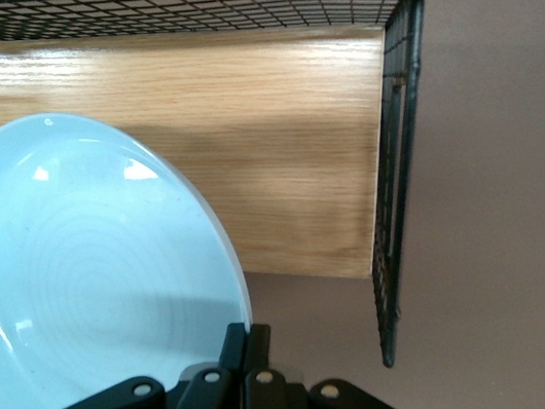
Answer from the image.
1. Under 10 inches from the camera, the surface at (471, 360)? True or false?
False
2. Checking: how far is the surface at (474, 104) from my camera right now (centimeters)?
35.7 centimeters
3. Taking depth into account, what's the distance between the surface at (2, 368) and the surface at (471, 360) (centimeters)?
43.4 centimeters
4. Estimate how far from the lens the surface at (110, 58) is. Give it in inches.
9.8 inches
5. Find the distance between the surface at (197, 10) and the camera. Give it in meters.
0.181 meters
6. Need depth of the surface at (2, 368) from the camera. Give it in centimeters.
20.5 centimeters
